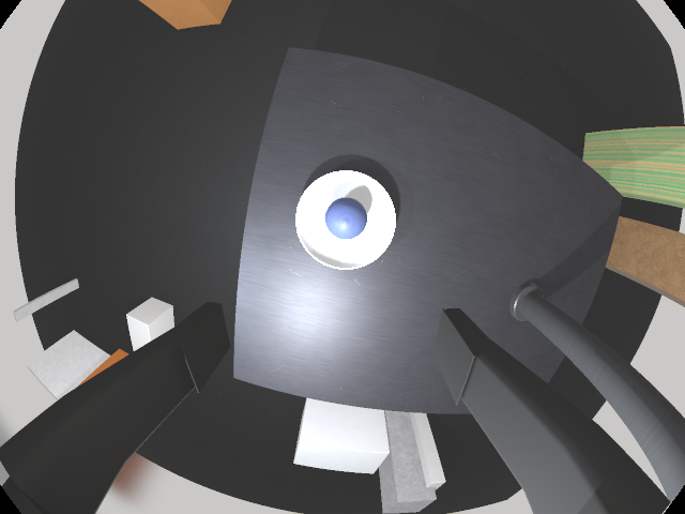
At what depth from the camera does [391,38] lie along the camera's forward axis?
104.7 cm

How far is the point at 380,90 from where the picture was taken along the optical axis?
14.80 inches

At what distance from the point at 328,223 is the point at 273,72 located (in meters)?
1.264

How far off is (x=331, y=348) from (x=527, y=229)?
1.584 feet

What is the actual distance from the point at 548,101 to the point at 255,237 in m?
1.931

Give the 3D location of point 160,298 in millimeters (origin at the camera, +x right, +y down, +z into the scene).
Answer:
(-1315, 297, 1502)

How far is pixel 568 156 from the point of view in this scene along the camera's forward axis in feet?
1.262

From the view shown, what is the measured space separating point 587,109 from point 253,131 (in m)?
2.365

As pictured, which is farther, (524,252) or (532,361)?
(532,361)

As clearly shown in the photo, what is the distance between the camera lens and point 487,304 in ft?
1.573

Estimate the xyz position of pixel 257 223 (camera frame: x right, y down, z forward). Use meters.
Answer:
(-0.154, -0.061, 0.444)

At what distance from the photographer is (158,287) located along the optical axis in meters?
1.480

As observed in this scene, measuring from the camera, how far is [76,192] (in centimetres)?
128.5

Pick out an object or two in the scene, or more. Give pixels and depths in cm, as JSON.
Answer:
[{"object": "ball", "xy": [346, 217], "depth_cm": 36.8}, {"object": "bowl", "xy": [337, 247], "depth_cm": 44.6}]

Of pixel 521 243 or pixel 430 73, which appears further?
pixel 430 73

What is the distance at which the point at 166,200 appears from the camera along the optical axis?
1318 mm

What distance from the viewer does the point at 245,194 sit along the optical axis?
4.294 feet
